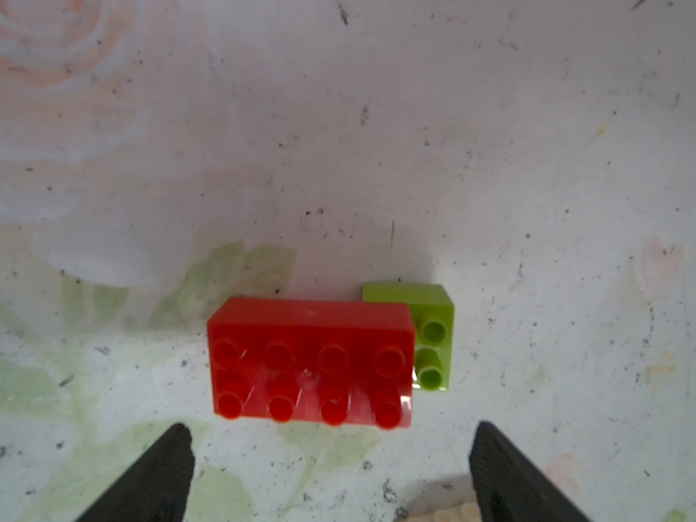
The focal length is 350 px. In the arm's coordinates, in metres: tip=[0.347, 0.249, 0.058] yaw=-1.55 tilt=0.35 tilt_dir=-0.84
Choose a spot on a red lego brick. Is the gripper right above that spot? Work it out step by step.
Red lego brick: at (304, 361)
Spot straight below the gripper: (320, 401)
Offset right in the image ≈ -0.005 m
Offset up in the image ≈ 0.012 m
Image right, in the arm's axes = (cos(yaw), sin(yaw)) = (cos(-1.55), sin(-1.55)) = (0.021, -1.000)
Image up, in the arm's axes = (-sin(yaw), cos(yaw)) = (1.000, 0.021)
Move = offset right × image right + offset up × image up = -0.005 × (0.021, -1.000) + 0.012 × (1.000, 0.021) = (0.012, 0.005) m
Target = tip + move = (0.347, 0.249) + (0.012, 0.005) = (0.359, 0.254) m
Length of the move = √(0.012² + 0.005²) = 0.013 m
Lined up (within 0.02 m)? 0.013 < 0.02, so yes
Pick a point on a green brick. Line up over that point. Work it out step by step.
Green brick: at (431, 307)
Spot straight below the gripper: (320, 401)
Offset right in the image ≈ 0.041 m
Offset up in the image ≈ 0.022 m
Image right, in the arm's axes = (cos(yaw), sin(yaw)) = (cos(-1.55), sin(-1.55)) = (0.021, -1.000)
Image up, in the arm's axes = (-sin(yaw), cos(yaw)) = (1.000, 0.021)
Move = offset right × image right + offset up × image up = 0.041 × (0.021, -1.000) + 0.022 × (1.000, 0.021) = (0.023, -0.041) m
Target = tip + move = (0.347, 0.249) + (0.023, -0.041) = (0.370, 0.208) m
Length of the move = √(0.023² + (-0.041)²) = 0.047 m
Lined up already (within 0.02 m)? 0.047 ≥ 0.02, so no
